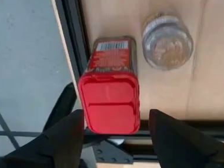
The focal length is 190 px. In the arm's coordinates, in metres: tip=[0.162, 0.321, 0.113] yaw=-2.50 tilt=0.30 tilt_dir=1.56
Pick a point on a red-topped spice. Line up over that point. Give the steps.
Red-topped spice: pixel (109, 87)
Spot straight below the gripper: (124, 83)
Gap right in the image ≈ -0.010 m
Gap up in the image ≈ -0.004 m
Image right, in the arm's axes = (cos(yaw), sin(yaw)) = (cos(-2.50), sin(-2.50)) = (-0.801, -0.598)
Image up, in the arm's axes = (-sin(yaw), cos(yaw)) = (0.598, -0.801)
Move = gap right · image right + gap up · image up = -0.010 · (-0.801, -0.598) + (-0.004) · (0.598, -0.801) = (0.006, 0.009) m
New position = tip + move = (0.162, 0.321) + (0.006, 0.009) = (0.168, 0.330) m
Distance to move = √(0.006² + 0.009²) = 0.011 m
Lined up before moving (within 0.02 m)? 0.011 < 0.02, so yes
